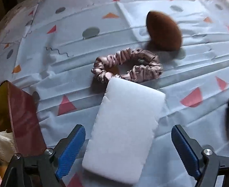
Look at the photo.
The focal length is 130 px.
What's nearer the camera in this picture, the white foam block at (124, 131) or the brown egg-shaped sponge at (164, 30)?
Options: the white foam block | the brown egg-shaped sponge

the white foam block

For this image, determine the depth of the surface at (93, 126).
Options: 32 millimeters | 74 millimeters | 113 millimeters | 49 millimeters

113 millimeters

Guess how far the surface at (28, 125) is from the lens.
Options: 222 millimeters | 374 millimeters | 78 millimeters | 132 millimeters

132 millimeters

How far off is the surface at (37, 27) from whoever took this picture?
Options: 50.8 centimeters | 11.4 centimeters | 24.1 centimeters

24.1 centimeters

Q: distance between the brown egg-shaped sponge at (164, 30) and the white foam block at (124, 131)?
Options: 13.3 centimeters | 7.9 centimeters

13.3 centimeters

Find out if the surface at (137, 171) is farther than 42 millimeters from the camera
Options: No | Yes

Yes

